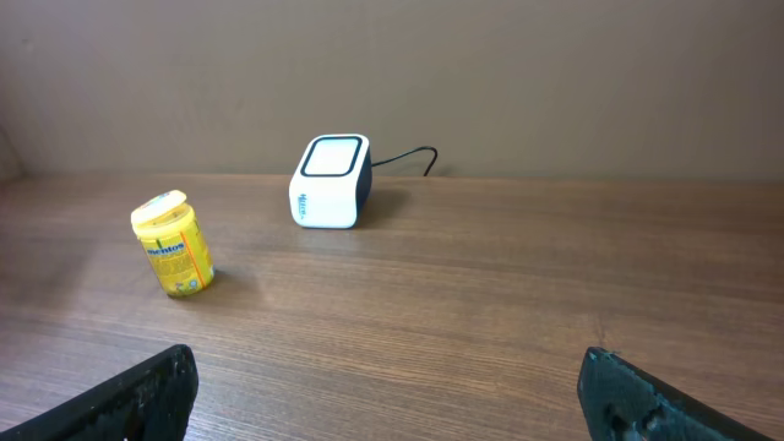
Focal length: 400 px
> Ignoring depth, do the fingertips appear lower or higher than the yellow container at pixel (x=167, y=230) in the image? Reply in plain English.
The fingertips are lower in the image.
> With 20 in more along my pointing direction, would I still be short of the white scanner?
No
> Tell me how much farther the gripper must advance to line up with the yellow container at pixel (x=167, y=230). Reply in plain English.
It's 10.6 in.
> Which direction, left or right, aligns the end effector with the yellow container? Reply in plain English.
Pretty sure it's left.
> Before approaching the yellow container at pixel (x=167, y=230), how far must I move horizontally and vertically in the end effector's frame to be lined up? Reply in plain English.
Aligning the claw with the yellow container at pixel (x=167, y=230) in the gripper's frame takes 8.5 in left and 3.9 in down.
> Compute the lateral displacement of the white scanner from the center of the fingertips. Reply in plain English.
2.9 in left to line up with the white scanner.
